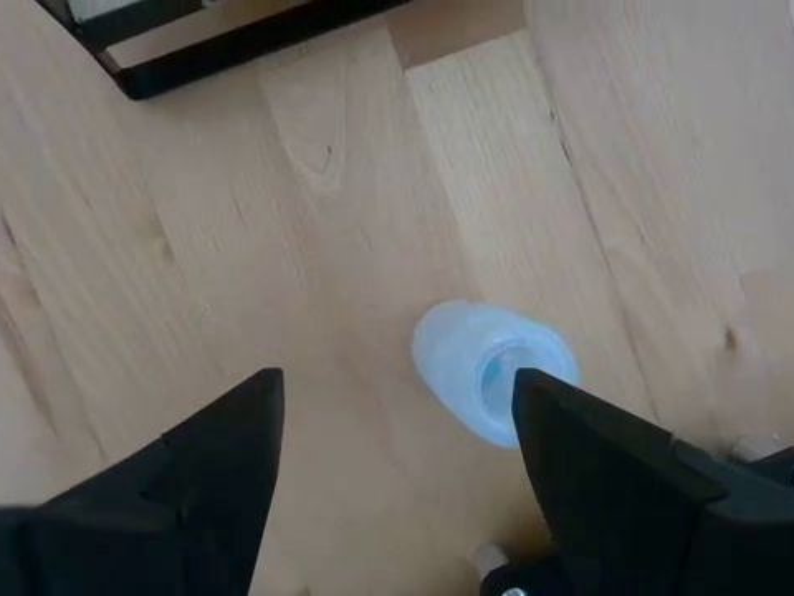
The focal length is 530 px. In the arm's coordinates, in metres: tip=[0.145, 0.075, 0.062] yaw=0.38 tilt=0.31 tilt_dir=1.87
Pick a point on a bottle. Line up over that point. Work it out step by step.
Bottle: at (462, 353)
Going straight down, the gripper lands at: (385, 336)
Error right in the picture ≈ 0.018 m
Error up in the picture ≈ 0.001 m
Picture right, in the arm's axes = (cos(yaw), sin(yaw)) = (cos(0.38), sin(0.38)) = (0.929, 0.371)
Picture up, in the arm's axes = (-sin(yaw), cos(yaw)) = (-0.371, 0.929)
Move = error right · picture right + error up · picture up = 0.018 · (0.929, 0.371) + 0.001 · (-0.371, 0.929) = (0.016, 0.008) m
New position = tip + move = (0.145, 0.075) + (0.016, 0.008) = (0.161, 0.083) m
Length of the move = √(0.016² + 0.008²) = 0.018 m
Lined up already (within 0.02 m)? 0.018 < 0.02, so yes
